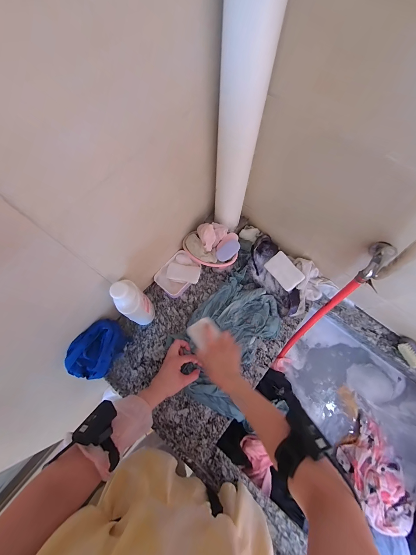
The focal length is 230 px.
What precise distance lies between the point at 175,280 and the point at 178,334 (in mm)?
155

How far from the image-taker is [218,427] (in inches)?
22.63

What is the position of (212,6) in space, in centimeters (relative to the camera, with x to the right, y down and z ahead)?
(0.6, -34.8, 29.9)

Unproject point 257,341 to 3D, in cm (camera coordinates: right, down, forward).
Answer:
(13.5, 17.5, 64.1)

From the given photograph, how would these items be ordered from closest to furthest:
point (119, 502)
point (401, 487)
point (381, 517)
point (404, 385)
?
point (119, 502)
point (381, 517)
point (401, 487)
point (404, 385)

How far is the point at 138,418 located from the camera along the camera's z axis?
1.509ft

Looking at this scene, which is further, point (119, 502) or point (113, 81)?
point (119, 502)

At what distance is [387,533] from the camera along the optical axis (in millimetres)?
555

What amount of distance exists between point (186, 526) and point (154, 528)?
0.041m

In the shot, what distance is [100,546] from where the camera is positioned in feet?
0.847

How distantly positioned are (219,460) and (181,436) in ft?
0.343

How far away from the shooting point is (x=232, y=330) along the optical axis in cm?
63.8

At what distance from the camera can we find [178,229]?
616 millimetres

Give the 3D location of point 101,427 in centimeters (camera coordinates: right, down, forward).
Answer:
(-18.2, 25.7, 39.8)

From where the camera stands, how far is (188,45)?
31.5 centimetres

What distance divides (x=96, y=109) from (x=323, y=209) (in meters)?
0.482

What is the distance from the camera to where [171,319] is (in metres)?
0.661

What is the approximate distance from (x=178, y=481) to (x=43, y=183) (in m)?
0.592

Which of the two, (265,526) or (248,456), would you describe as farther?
(248,456)

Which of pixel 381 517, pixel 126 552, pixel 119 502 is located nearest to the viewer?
pixel 126 552

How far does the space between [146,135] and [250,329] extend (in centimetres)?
50.4

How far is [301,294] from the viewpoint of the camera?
65.9 cm

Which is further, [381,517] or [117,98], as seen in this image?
[381,517]
